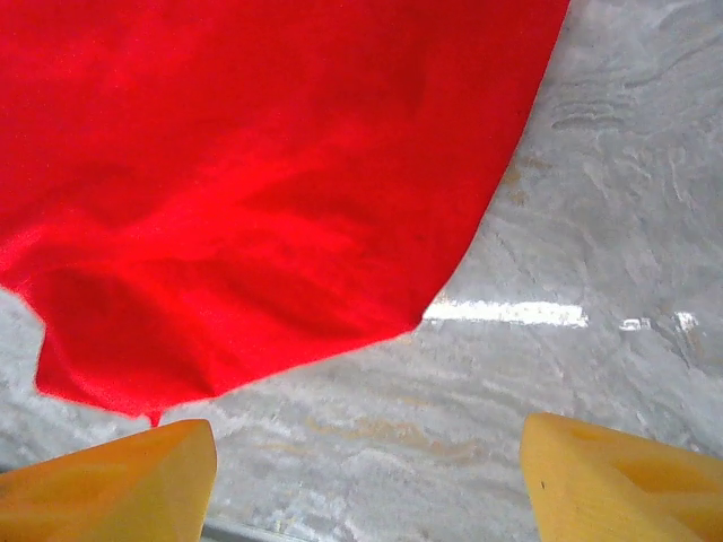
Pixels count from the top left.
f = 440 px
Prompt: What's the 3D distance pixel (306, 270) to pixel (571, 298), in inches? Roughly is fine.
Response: 3

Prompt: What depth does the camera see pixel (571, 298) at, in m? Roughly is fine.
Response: 0.14

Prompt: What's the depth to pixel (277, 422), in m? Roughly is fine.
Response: 0.21

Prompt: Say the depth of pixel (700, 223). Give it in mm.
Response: 118

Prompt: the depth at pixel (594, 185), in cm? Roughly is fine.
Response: 12

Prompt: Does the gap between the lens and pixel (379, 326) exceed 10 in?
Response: no

